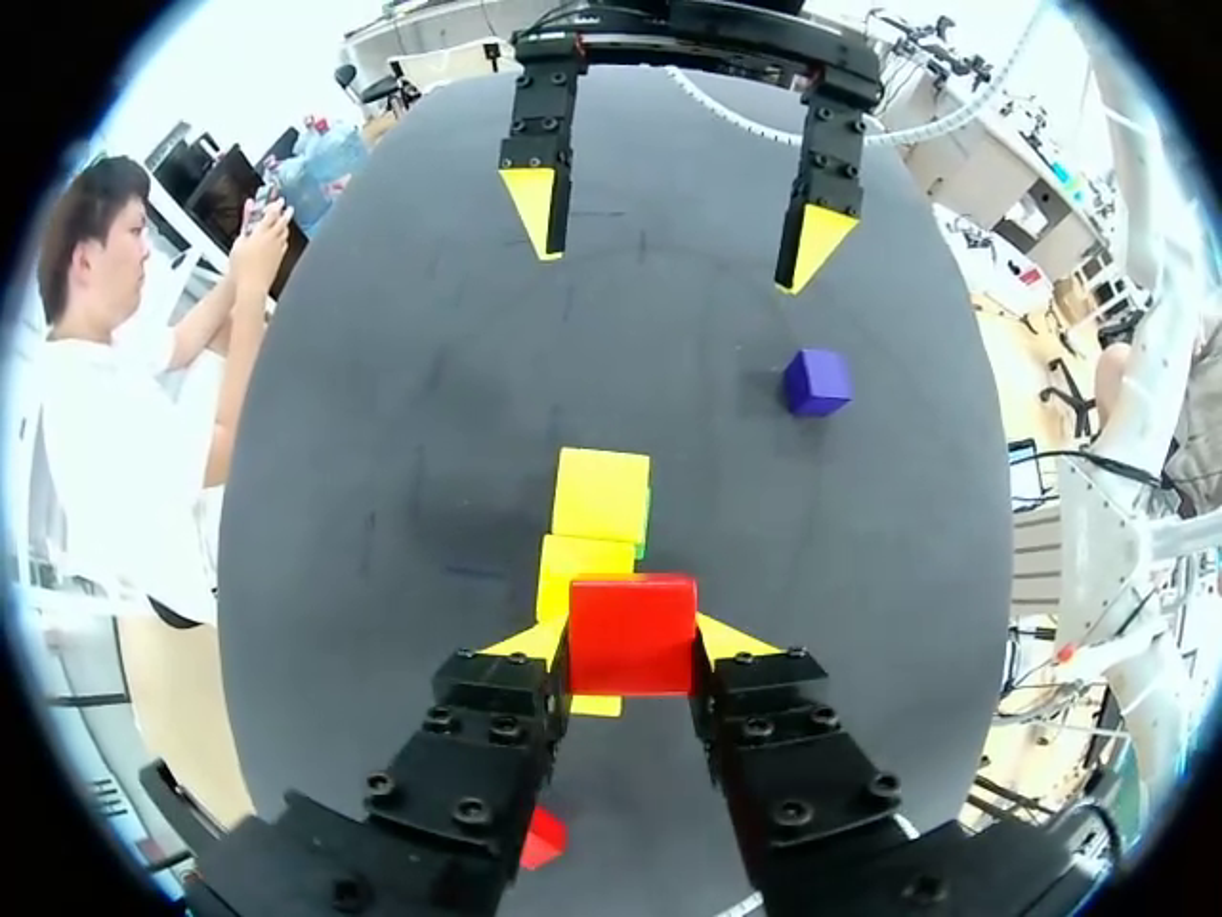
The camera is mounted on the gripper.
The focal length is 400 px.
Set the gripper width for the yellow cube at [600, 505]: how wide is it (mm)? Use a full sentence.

The yellow cube at [600, 505] is approximately 32 mm in width.

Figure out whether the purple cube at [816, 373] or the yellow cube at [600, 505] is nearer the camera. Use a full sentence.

Of the yellow cube at [600, 505] and the purple cube at [816, 373], the camera is closer to the yellow cube.

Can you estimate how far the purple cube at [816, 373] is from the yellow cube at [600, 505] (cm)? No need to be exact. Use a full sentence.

The direct distance between the yellow cube at [600, 505] and the purple cube at [816, 373] works out to 16 cm.

